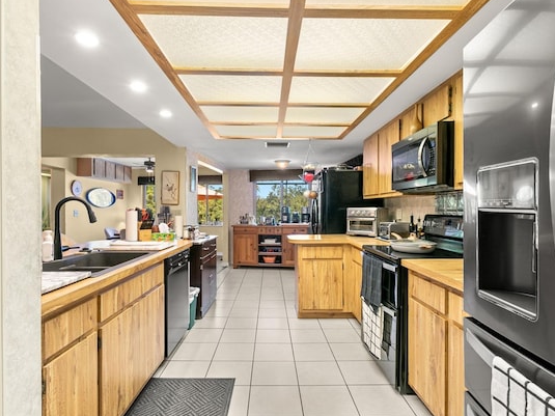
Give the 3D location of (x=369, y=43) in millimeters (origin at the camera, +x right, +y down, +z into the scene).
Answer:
(527, -943, 1827)

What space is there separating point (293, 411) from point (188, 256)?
5.65ft

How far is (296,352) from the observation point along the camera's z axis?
9.14ft

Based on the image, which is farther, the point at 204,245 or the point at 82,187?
the point at 82,187

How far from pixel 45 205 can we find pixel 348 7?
23.2 feet

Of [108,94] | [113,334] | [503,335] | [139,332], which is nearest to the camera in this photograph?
[503,335]

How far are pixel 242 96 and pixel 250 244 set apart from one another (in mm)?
4708

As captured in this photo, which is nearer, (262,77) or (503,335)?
(503,335)

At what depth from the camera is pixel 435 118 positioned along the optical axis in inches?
99.3

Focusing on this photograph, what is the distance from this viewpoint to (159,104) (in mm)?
2831

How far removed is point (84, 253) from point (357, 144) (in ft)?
12.2

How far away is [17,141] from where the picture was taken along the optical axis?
89cm

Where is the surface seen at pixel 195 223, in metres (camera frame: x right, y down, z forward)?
(-1.35, 0.26, 5.26)

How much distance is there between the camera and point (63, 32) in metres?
1.64

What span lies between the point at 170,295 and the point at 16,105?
6.72 ft

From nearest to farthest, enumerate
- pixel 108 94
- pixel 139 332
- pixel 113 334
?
pixel 113 334 < pixel 139 332 < pixel 108 94

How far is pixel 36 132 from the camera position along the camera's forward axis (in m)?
1.00

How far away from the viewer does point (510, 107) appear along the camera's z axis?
905 mm

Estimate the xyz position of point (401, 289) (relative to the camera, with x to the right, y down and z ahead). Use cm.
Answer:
(84, 55, 216)

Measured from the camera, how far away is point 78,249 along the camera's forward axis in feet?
8.42

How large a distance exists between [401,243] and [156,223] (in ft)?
8.55

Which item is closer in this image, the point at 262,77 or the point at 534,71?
the point at 534,71

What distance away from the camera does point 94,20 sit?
1546 mm
